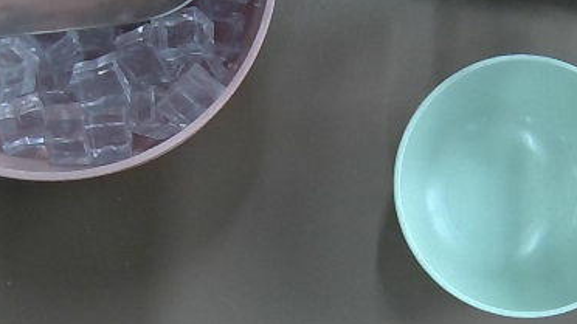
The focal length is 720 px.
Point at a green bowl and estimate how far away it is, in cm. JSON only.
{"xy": [521, 175], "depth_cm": 41.2}
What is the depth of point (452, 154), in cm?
40.9
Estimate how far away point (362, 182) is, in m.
0.414
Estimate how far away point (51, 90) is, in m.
0.346
